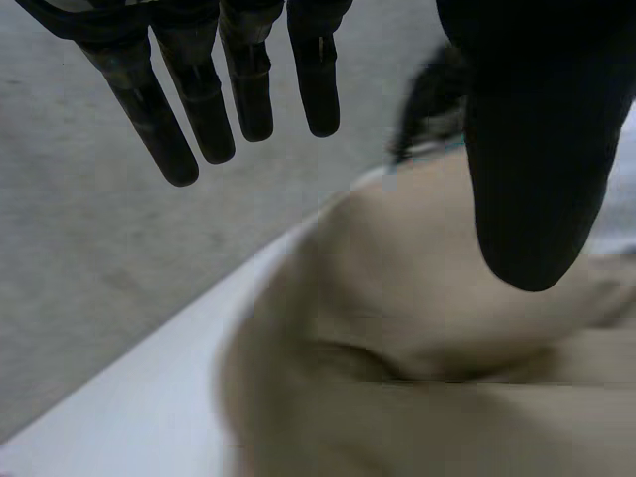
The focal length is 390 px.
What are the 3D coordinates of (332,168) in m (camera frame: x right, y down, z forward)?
(0.031, -0.172, 0.915)

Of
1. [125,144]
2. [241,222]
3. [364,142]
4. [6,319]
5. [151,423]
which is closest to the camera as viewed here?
[151,423]

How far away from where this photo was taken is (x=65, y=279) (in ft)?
1.93

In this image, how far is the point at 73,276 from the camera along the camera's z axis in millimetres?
596

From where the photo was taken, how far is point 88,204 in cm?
61.2

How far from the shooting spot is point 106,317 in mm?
622

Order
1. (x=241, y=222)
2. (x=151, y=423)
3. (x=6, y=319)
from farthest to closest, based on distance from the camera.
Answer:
(x=241, y=222) > (x=6, y=319) > (x=151, y=423)

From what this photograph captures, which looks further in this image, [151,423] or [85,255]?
[85,255]

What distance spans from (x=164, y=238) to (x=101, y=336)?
18.5 cm

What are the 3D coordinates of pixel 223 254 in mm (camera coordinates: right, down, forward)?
(-183, 25, 746)

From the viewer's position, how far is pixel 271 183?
81.4cm

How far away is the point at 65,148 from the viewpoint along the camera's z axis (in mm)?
593

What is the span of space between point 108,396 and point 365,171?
0.72 metres

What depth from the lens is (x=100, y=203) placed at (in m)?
0.62

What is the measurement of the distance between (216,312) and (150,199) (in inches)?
9.27

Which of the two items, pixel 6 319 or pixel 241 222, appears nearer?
pixel 6 319

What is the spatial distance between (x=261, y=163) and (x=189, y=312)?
0.33 metres

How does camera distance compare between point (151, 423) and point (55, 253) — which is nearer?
point (151, 423)

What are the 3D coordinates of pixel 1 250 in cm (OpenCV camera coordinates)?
(-44.7, 1.3, 54.4)

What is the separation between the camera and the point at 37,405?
56.4 cm

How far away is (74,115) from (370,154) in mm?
643

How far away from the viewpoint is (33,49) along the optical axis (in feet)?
1.88

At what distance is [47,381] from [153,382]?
219 mm
